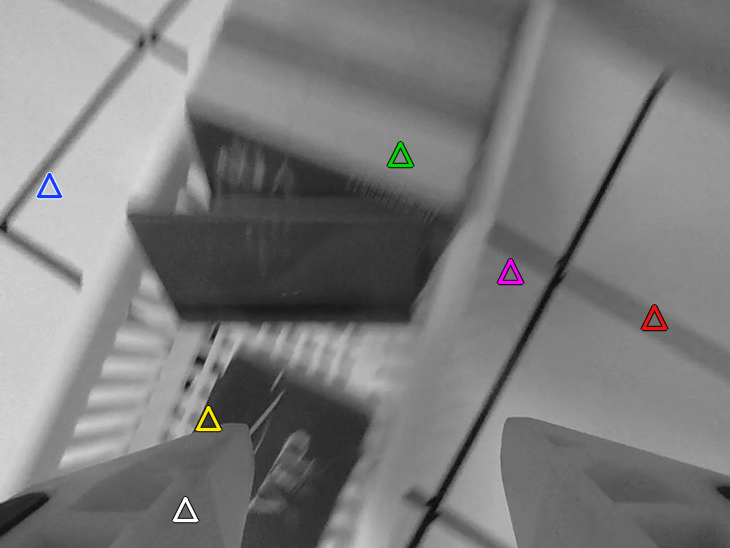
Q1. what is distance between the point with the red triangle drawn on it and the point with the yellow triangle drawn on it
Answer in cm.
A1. Approx. 16.9 centimeters.

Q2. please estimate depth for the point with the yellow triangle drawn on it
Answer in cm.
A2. Approx. 15.8 centimeters.

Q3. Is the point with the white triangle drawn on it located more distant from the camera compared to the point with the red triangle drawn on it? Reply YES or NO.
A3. NO.

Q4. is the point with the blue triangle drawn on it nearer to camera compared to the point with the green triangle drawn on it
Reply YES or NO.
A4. NO.

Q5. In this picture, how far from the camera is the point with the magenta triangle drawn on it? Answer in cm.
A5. Approx. 17.4 centimeters.

